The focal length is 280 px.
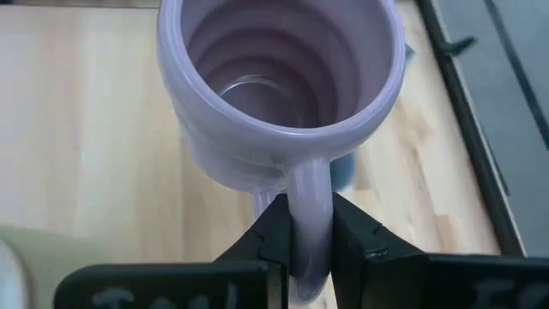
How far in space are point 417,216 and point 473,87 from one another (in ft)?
5.161

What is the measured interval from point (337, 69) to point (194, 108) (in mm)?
89

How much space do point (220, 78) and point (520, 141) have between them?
6.427 feet

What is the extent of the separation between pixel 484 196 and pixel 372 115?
49.4cm

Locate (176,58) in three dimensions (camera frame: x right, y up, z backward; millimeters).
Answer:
(-29, 29, -82)

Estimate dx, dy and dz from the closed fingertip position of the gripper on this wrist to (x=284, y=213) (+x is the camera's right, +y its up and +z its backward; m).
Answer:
(-0.008, 0.001, 0.023)

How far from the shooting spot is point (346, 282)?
0.071m

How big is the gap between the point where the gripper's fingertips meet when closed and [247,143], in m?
0.037

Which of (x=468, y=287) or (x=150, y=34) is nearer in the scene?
(x=468, y=287)

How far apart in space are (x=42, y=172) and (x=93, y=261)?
9.3 centimetres

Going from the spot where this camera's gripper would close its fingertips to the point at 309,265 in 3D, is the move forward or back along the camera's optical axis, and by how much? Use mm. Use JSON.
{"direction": "back", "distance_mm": 23}

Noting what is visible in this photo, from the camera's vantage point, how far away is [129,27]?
0.977 feet

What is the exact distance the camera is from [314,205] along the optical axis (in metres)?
0.084

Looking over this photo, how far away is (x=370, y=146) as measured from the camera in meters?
0.462

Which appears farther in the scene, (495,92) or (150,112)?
(495,92)

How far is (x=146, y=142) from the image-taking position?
0.870 feet

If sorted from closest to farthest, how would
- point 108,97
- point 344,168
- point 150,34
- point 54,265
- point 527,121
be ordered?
1. point 54,265
2. point 108,97
3. point 150,34
4. point 344,168
5. point 527,121

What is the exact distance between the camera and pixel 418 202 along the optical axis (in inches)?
17.52

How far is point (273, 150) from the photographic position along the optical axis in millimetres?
86

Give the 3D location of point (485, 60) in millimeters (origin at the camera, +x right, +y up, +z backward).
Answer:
(1282, 581, -1677)

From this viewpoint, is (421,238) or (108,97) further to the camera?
(421,238)

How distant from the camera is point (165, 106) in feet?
0.913

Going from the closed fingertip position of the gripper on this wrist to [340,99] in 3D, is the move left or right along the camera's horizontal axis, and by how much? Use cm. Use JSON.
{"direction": "right", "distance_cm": 2.4}

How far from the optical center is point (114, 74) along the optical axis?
11.03 inches

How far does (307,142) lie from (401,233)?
1.336ft

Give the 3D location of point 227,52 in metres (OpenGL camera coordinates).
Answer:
(-0.026, 0.056, -0.150)

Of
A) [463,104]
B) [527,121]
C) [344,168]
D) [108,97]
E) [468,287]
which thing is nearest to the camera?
[468,287]
